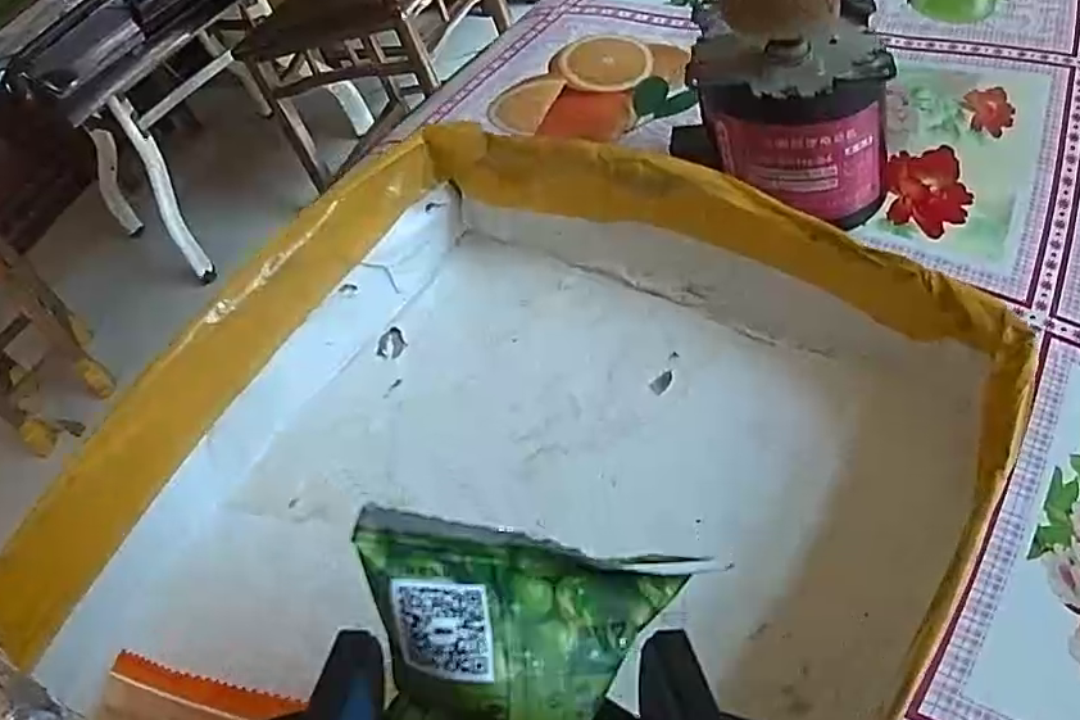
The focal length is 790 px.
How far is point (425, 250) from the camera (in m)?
0.241
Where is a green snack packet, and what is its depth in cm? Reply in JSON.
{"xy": [511, 639], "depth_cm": 11.0}
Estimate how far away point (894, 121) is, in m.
0.234
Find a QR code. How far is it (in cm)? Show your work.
Location: (447, 621)
Edge pixels: (443, 580), (443, 678)
Apparent size = 678 - 580 = 98 px
True size ≈ 1.4 cm
Depth = focal length · true size / apparent size = 790 · 1.4 / 98 = 11.3 cm
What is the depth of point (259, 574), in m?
0.208
